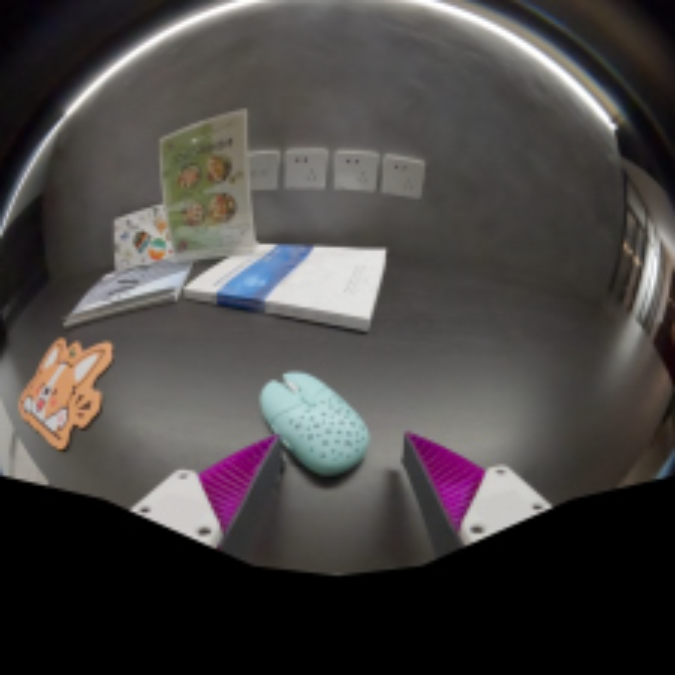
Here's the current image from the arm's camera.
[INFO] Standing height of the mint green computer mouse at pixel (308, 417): 3.4 cm
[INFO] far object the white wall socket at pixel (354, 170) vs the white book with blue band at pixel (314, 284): the white wall socket
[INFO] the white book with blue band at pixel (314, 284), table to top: 3.2 cm
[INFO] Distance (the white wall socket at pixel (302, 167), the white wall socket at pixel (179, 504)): 56.8 cm
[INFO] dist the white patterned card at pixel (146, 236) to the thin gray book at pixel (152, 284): 21.2 cm
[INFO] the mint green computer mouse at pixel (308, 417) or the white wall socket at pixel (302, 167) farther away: the white wall socket
